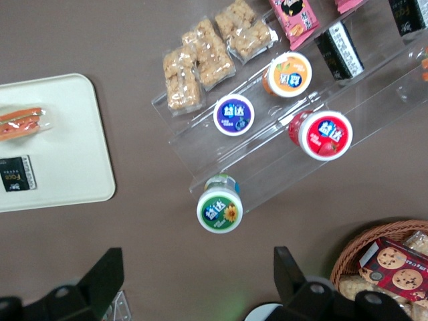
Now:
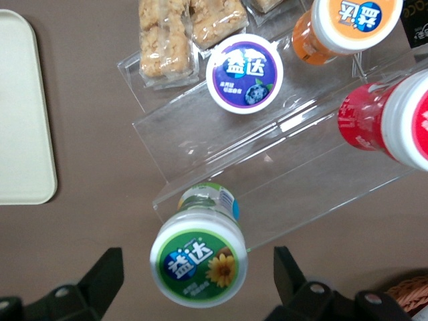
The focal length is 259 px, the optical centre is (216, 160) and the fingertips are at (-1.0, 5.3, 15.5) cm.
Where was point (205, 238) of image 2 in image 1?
[221, 199]
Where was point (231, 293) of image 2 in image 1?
[236, 224]
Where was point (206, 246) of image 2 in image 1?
[222, 203]
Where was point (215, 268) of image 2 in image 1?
[227, 213]
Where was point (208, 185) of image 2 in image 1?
[220, 175]
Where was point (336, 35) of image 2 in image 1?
[279, 91]
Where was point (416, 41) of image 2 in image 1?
[335, 78]
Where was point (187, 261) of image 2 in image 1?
[214, 210]
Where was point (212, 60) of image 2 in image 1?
[215, 109]
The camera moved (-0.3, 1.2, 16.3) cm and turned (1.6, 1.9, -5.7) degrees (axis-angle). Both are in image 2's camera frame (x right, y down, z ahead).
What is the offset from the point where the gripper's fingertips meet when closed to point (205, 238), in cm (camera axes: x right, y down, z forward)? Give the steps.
Match in image 1: (221, 199)
Lens distortion: small
With the camera's turn undone = (221, 199) rotated by (-1.6, -1.9, 5.7) degrees = (208, 206)
Shift in y = 206 - 238 = -32 px
Pixels from centre = 206 - 160 = 46 px
Depth = (focal length × move down - pixels from centre × move ahead) / shift = (259 × 1.2 - 46 × 16.3) / (-32) = (310.8 - 749.8) / (-32) = -439 / (-32) = 13.7 cm
Right of the camera = (x - centre x) × depth / focal length = (205 - 216) × 13.7 / 259 = -0.6 cm
Down from the camera = (y - centre y) × depth / focal length = (238 - 160) × 13.7 / 259 = 4.1 cm
From the fingertips = (right, down, depth) - fingertips = (-0.6, 4.1, 13.7) - (-1.0, 5.3, 15.5) = (0.4, -1.2, -1.8) cm
Would closing now pinch that exact spot? maybe
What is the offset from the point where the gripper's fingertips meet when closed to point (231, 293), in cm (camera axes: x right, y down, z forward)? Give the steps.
Match in image 1: (236, 224)
Lens distortion: small
With the camera's turn undone = (236, 224) rotated by (-1.6, -1.9, 5.7) degrees = (221, 233)
Shift in y = 233 - 293 = -60 px
Pixels from centre = 233 - 160 = 73 px
Depth = (focal length × move down - pixels from centre × move ahead) / shift = (259 × 1.2 - 73 × 16.3) / (-60) = (310.8 - 1189.9) / (-60) = -879.1 / (-60) = 14.7 cm
Right of the camera = (x - centre x) × depth / focal length = (231 - 216) × 14.7 / 259 = 0.9 cm
Down from the camera = (y - centre y) × depth / focal length = (293 - 160) × 14.7 / 259 = 7.5 cm
From the fingertips = (right, down, depth) - fingertips = (0.9, 7.5, 14.7) - (-1.0, 5.3, 15.5) = (1.9, 2.2, -0.8) cm
Would closing now pinch that exact spot? no
